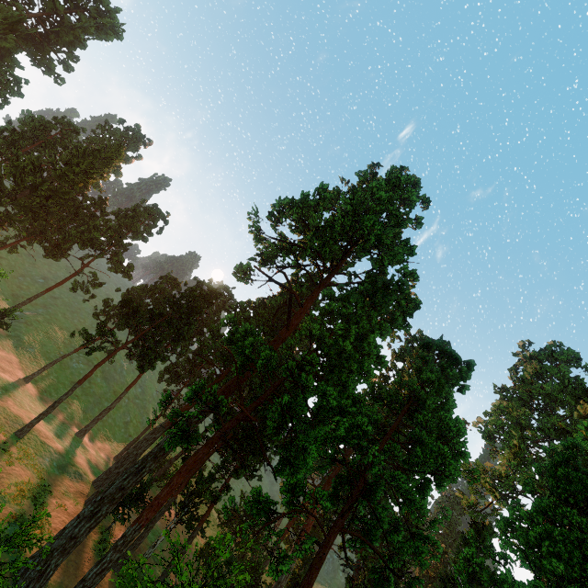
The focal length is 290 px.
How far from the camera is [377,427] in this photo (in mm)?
22984

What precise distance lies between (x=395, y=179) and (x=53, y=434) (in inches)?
1904

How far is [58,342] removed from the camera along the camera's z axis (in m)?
53.9

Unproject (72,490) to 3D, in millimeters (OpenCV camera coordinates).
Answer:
(-21615, 19109, 28641)

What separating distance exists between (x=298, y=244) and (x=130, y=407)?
53.1 meters

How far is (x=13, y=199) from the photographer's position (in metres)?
44.2

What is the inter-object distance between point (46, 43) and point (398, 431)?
9210 centimetres

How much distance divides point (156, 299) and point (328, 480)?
3556 centimetres

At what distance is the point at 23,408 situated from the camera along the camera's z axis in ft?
105

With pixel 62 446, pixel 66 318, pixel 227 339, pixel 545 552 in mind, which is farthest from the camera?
pixel 66 318

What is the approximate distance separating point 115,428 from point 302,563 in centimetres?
3666

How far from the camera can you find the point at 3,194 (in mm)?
40250

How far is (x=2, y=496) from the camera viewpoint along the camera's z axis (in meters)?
21.0

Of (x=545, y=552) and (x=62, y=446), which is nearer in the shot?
(x=545, y=552)

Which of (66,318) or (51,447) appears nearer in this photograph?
(51,447)

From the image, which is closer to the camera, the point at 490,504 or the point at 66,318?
the point at 490,504

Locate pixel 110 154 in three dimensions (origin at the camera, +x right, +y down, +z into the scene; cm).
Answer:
(-3187, -2420, 5112)

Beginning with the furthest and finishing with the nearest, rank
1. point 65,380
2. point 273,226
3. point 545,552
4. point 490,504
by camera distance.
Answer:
1. point 65,380
2. point 490,504
3. point 273,226
4. point 545,552

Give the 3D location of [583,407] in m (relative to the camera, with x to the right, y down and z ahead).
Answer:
(37.07, 14.51, 37.59)

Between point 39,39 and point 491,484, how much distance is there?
10966cm

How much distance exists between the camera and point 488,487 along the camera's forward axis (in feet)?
127

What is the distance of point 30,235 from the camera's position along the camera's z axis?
42750 mm

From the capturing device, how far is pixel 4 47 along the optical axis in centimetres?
5594
